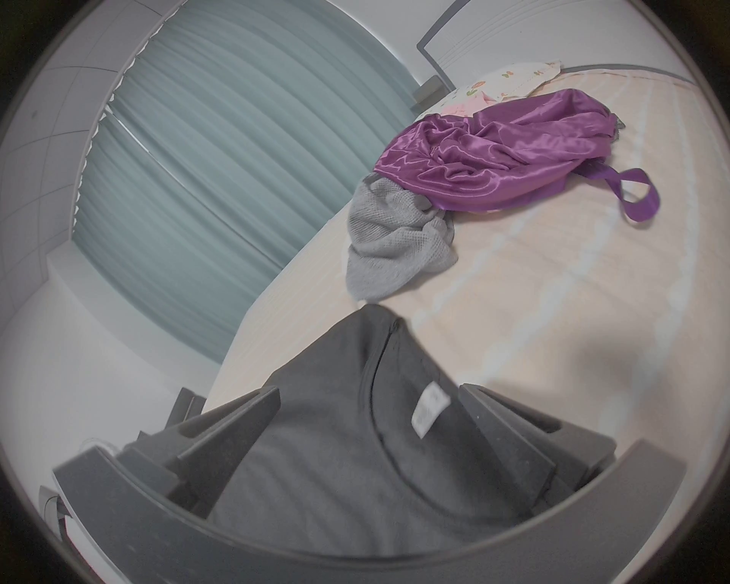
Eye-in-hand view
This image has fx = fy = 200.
### Quick one: depth of point <359, 108>, in inches? Digits only.
41.2

### Which lies at a shorter distance from the camera: point <338, 298> or point <207, 185>?
point <338, 298>

### how far apart point <453, 453> and point <258, 256>
Measure in inches. Digits only.
65.4

### Does the camera see point <407, 121> from a shorter distance than point <373, 326>?
no

